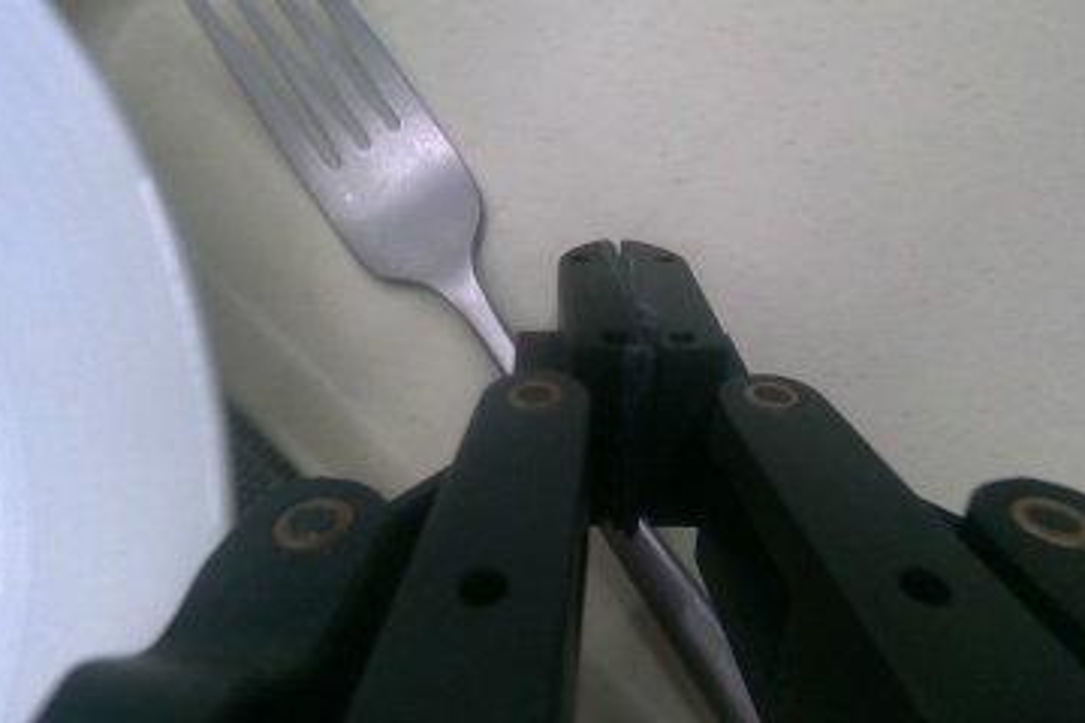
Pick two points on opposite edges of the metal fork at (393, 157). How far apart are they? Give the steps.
Physical size ≈ 2.3 cm
Edges: (321, 205), (439, 127)
Size in pixels = sqrt((439 - 321)^2 + (205 - 127)^2) = 141 px
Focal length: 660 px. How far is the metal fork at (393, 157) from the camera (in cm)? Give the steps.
Distance from the camera = focal length * physical size / size in pixels = 660 * 2.3 / 141 = 10.8 cm
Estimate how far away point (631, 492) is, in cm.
8.6
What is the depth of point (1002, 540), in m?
0.06
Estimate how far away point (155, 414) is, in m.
0.08
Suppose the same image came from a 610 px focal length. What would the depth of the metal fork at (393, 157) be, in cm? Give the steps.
Distance from the camera = focal length * physical size / size in pixels = 610 * 2.3 / 141 = 10.0 cm
